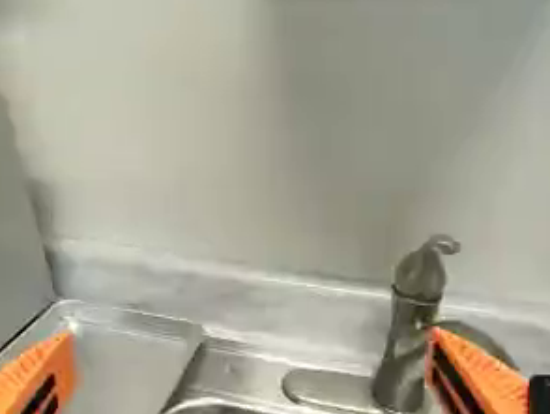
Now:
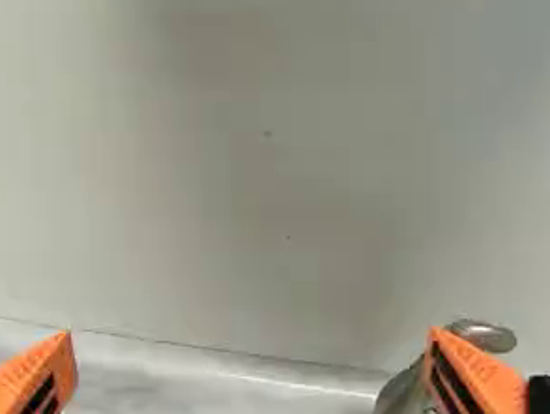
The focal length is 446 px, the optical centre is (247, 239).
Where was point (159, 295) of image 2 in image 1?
[254, 225]
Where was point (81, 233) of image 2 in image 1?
[210, 180]
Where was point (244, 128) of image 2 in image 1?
[323, 114]
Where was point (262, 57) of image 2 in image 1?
[338, 74]
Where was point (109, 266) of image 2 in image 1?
[224, 204]
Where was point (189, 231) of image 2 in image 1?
[281, 179]
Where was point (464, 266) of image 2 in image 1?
[452, 204]
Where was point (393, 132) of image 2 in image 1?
[410, 118]
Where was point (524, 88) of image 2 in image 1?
[482, 95]
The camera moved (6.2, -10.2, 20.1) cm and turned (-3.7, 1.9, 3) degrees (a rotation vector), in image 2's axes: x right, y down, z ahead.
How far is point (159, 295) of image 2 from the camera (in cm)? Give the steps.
Match in image 1: (254, 225)
Lens distortion: small
Without the rotation = (254, 225) rotated by (3.7, -1.9, -3) degrees = (238, 196)
Shift in y = 196 − 295 = -99 px
Pixels from centre = 196 − 239 = -43 px
Depth = (focal length × move down − pixels from centre × move ahead) ÷ shift = (446 × (-10.2) − (-43) × 20.1) ÷ (-99) = (-4549.2 − (-864.3)) ÷ (-99) = -3684.9 ÷ (-99) = 37.2 cm
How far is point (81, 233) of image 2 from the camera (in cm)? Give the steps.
Match in image 1: (210, 180)
Lens distortion: small
Without the rotation = (210, 180) rotated by (3.7, -1.9, -3) degrees = (191, 153)
Shift in x = 191 − 81 = 110 px
Pixels from centre = 191 − 247 = -56 px
Depth = (focal length × move right − pixels from centre × move ahead) ÷ shift = (446 × 6.2 − (-56) × 20.1) ÷ 110 = (2765.2 − (-1125.6)) ÷ 110 = 3890.8 ÷ 110 = 35.4 cm
